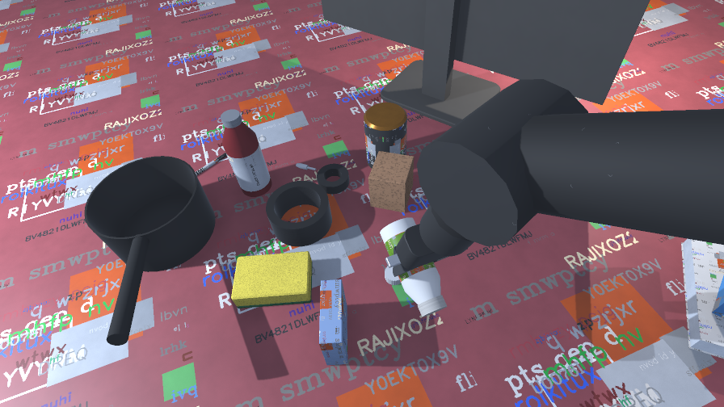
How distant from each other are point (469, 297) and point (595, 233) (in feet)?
0.778

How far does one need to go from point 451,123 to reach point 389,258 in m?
0.513

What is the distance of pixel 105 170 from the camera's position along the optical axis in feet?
2.753

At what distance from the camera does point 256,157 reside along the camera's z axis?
0.711m

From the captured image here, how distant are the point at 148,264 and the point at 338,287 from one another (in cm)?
32.1

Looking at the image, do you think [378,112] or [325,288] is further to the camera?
[378,112]

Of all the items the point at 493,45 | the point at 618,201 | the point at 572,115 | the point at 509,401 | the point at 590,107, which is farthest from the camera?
the point at 590,107

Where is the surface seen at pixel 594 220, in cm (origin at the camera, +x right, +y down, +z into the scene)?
(11.8, 0.9, 21.6)

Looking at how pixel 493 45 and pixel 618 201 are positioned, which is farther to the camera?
pixel 493 45

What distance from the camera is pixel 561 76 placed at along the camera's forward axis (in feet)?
2.410

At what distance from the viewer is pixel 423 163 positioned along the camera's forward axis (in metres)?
0.264

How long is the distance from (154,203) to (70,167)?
23.6 centimetres

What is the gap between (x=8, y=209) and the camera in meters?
0.789

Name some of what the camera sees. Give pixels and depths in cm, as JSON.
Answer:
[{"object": "box", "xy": [391, 181], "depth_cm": 67.3}, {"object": "sponge", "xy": [272, 279], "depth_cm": 61.9}, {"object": "bottle", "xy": [245, 155], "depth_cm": 69.2}]

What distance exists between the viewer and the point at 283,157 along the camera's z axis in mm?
831

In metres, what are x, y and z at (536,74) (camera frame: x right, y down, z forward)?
(0.311, -0.230, 0.760)

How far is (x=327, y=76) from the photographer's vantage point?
99.8cm

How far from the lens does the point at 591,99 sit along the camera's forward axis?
0.730 m
